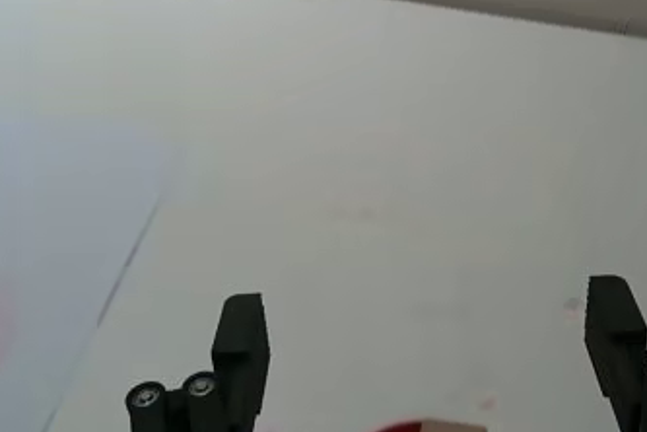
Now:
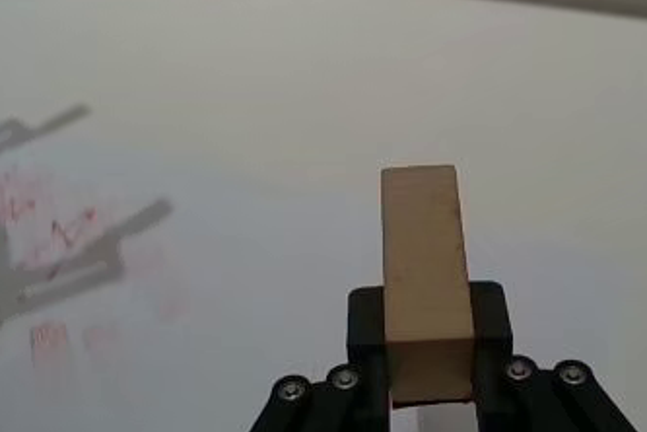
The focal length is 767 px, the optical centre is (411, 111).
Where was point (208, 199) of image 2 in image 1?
out of view
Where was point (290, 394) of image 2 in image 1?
on the gripper
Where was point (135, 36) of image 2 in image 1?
out of view
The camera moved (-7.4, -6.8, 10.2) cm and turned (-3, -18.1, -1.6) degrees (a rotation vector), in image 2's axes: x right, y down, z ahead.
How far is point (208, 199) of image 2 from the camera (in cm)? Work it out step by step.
Match in image 1: out of view, so can't triangulate
Estimated depth ≈ 30.7 cm
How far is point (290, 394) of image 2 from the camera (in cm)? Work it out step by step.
Match in image 1: it moves with the camera, so can't triangulate
Estimated depth ≈ 14.4 cm
